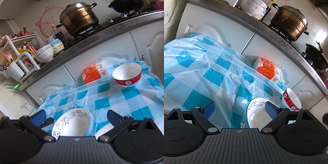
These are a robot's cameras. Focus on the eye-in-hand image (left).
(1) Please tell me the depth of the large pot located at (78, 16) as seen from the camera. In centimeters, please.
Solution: Approx. 49.0cm
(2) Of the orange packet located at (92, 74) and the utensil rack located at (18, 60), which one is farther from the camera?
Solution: The utensil rack
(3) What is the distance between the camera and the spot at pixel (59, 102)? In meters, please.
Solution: Approx. 0.477m
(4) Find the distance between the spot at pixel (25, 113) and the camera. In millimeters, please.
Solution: Approx. 635mm
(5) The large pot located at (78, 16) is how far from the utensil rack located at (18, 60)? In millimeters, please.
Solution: Approx. 480mm
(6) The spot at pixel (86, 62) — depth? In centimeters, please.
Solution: Approx. 48.8cm
